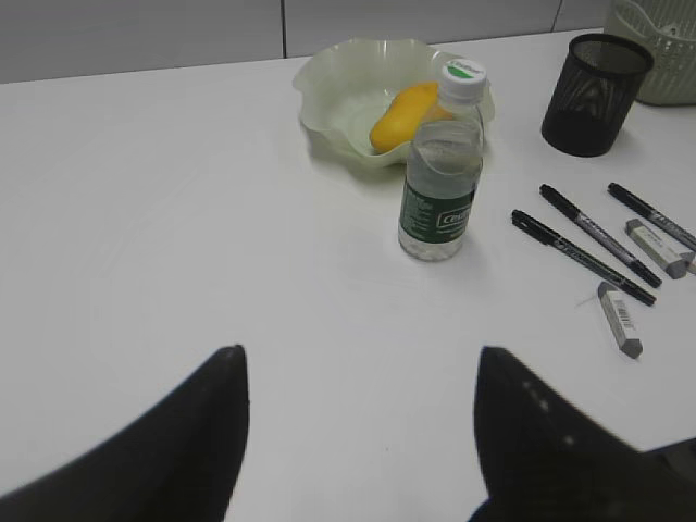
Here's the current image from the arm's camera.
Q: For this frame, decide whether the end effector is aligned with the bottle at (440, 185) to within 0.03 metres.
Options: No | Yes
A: No
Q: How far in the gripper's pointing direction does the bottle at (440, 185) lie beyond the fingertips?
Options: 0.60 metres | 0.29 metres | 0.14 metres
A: 0.29 metres
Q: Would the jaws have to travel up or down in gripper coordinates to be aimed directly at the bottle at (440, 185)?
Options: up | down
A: down
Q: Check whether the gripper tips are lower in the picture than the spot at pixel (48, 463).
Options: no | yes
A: no
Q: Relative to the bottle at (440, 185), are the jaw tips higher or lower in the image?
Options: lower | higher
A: lower
